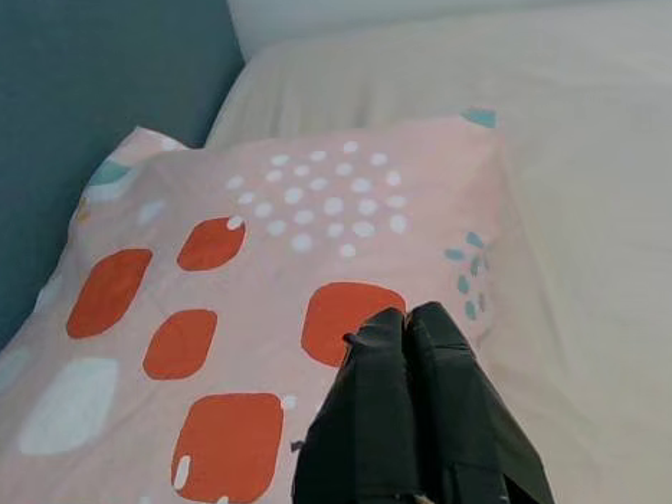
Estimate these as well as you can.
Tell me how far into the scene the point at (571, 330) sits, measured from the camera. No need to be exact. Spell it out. forty-five centimetres
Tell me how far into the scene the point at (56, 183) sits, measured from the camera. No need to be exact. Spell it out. forty-nine centimetres
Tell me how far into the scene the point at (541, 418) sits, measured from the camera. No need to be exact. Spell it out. forty centimetres
